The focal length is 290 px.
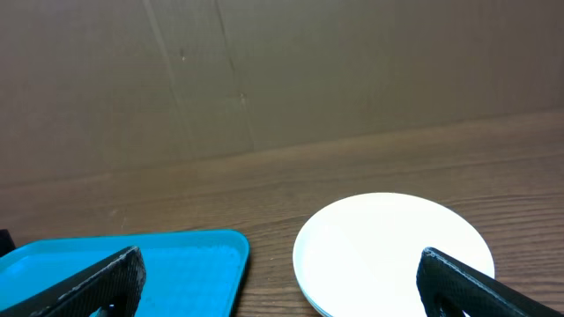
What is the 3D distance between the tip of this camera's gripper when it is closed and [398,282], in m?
0.233

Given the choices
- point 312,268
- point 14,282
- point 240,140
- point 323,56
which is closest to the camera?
point 312,268

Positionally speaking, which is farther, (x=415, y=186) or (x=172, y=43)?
(x=172, y=43)

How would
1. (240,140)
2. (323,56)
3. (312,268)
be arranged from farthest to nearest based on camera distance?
(240,140) → (323,56) → (312,268)

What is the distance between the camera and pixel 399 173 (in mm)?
456

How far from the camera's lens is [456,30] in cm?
50.7

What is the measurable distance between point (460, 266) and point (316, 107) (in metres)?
0.539

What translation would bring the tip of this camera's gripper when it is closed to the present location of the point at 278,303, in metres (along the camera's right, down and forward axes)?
(-0.001, 0.114, 0.194)

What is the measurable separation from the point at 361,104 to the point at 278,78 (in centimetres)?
17.9

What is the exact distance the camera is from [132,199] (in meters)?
0.566

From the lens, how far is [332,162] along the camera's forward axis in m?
0.537

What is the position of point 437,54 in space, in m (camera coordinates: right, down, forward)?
(0.294, -0.192, 0.527)

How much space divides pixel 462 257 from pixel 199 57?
21.68 inches

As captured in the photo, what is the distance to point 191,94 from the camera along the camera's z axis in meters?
0.619

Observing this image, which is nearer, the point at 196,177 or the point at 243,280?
the point at 243,280

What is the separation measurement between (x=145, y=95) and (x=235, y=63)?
0.222 meters

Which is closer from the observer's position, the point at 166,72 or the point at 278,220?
the point at 278,220

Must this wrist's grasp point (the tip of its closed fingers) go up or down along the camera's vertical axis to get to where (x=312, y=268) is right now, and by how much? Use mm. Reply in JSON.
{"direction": "down", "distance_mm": 85}

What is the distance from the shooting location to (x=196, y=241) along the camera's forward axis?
0.393 metres

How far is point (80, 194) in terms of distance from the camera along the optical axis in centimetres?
64.3

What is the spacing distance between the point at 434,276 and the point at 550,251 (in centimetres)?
29.9

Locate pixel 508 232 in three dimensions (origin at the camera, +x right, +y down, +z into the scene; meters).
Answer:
(0.250, 0.082, 0.309)

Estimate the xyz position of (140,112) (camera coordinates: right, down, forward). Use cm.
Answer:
(-31.8, -10.3, 65.2)

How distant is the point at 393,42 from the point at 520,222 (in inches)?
14.18

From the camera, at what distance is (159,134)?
0.670 metres

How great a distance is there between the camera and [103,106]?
658mm

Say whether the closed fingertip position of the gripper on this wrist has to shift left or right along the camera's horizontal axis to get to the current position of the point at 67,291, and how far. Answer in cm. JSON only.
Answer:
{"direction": "left", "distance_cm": 4.7}
